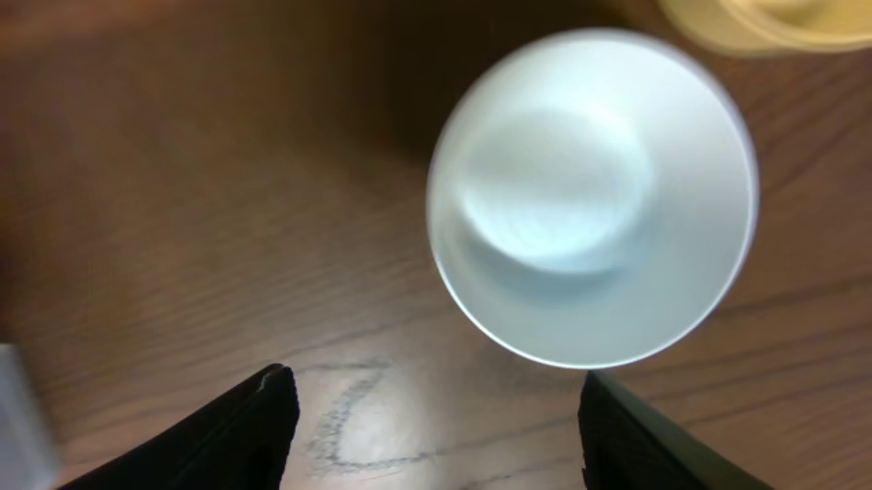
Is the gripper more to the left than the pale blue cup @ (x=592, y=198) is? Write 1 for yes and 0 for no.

1

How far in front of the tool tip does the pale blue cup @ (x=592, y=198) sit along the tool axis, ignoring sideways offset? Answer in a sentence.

The axial distance from the jaws to the pale blue cup @ (x=592, y=198) is 12 cm.

